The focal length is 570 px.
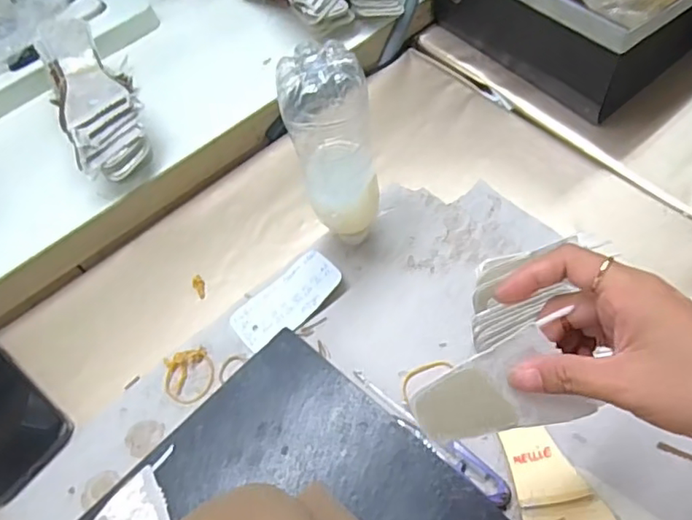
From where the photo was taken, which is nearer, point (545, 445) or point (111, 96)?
point (545, 445)

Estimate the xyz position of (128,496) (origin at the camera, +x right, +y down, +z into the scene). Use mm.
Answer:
(-157, 172, 423)

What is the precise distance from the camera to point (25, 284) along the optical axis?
56.0cm

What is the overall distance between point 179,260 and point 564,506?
395 mm

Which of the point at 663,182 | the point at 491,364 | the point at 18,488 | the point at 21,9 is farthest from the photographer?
the point at 21,9

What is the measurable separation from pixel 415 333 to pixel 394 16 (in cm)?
37.6

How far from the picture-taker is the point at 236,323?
517mm

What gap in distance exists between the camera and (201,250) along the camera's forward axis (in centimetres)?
56.9

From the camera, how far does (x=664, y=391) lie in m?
0.25

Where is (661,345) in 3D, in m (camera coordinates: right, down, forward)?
(0.141, 0.038, 0.251)

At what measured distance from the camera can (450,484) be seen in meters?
0.40

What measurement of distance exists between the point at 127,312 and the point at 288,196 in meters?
0.19

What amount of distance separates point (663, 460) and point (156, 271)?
45.8 centimetres

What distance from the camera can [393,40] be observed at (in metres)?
0.67

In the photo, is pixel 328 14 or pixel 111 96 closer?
pixel 111 96

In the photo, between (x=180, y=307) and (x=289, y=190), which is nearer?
(x=180, y=307)

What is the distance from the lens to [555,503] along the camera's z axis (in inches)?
15.85

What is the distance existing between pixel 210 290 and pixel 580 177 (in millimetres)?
371

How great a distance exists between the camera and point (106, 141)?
54.6cm

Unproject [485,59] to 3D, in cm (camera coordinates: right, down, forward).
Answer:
(15.8, -22.8, 64.8)

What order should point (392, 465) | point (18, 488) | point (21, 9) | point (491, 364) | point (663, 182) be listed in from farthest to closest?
1. point (21, 9)
2. point (663, 182)
3. point (18, 488)
4. point (392, 465)
5. point (491, 364)

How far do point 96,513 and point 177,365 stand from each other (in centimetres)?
12.7

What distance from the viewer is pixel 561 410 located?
0.986 feet
